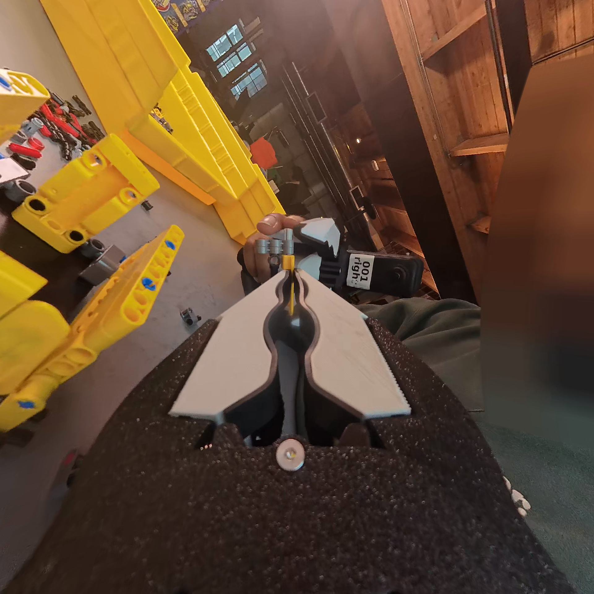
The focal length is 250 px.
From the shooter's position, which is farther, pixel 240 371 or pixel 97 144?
pixel 97 144

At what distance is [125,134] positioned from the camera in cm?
26.2

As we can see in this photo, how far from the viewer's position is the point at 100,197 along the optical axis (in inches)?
4.37

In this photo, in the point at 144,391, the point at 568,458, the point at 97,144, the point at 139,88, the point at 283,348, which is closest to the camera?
the point at 144,391

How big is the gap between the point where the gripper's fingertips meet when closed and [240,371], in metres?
0.087

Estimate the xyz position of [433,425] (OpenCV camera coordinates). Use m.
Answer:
(0.034, 0.032, 0.062)

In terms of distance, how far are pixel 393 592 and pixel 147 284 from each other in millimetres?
97

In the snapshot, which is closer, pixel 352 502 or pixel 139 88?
pixel 352 502

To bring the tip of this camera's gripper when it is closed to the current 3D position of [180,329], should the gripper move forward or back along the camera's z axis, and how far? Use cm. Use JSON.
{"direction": "forward", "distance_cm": 5.1}

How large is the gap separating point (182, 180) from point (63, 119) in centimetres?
15.6

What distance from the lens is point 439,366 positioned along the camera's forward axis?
30.1 centimetres

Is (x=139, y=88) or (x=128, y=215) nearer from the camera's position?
(x=128, y=215)

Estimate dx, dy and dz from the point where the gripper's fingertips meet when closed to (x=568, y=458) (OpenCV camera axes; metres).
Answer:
(0.216, 0.143, 0.046)

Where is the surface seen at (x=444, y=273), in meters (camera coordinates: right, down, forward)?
(2.683, -0.435, 4.526)

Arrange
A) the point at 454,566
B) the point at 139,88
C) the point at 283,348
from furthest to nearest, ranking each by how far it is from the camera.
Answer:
the point at 283,348 → the point at 139,88 → the point at 454,566

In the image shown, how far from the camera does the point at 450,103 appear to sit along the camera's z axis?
341.7 cm

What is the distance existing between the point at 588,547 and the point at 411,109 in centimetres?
451.9

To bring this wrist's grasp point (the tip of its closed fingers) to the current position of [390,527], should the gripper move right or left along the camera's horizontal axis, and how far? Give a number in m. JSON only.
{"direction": "right", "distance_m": 0.016}

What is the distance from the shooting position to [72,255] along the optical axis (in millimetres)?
121

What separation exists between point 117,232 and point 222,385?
190mm

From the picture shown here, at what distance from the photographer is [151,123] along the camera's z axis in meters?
0.252

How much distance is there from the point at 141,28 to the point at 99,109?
88 mm

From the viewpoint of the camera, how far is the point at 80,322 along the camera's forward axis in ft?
0.297

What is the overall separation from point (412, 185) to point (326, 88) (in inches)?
94.14

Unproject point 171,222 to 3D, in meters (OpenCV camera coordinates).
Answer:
(-0.144, -0.085, 0.286)

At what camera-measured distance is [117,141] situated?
99 millimetres

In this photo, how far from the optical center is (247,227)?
452mm
